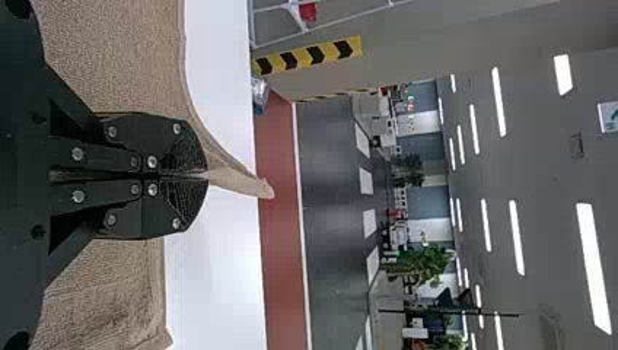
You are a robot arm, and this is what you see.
Q1. What's the depth of point (503,92) in this frame?
A1. 5.50 m.

Q2. Is it the case that point (319,324) lies farther from the camera than point (459,61)?
A2. Yes.

Q3. Point (327,327) — depth?
A3. 3.48 m.

Q4. Quick check: how far is point (506,76) from point (327,327)?
A4. 4.90 m.

Q5. How far is point (459,61) to point (210,118)?
A5. 2.41 m.

Q6. 0.5 m — is point (210,118) closer than that to the camera?
A6. Yes.

Q7. Taking depth into account, what's the distance between point (503,92) and point (319,324)?
A7. 4.95 m.

Q8. In this image, is point (540,107) over 1.7 m away from the camera?
A8. Yes.

